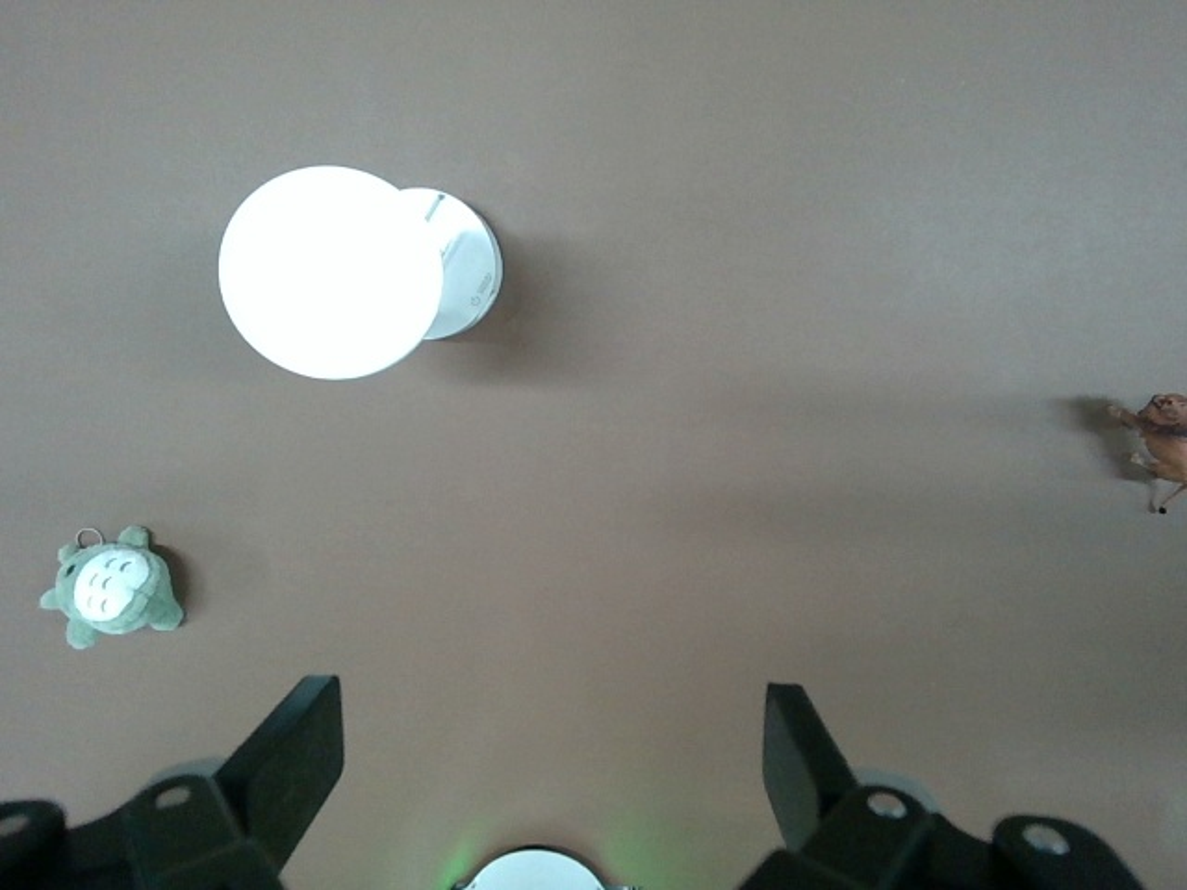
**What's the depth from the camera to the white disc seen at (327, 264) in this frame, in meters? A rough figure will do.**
Looks like 0.37 m.

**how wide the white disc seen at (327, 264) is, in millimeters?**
About 111 mm.

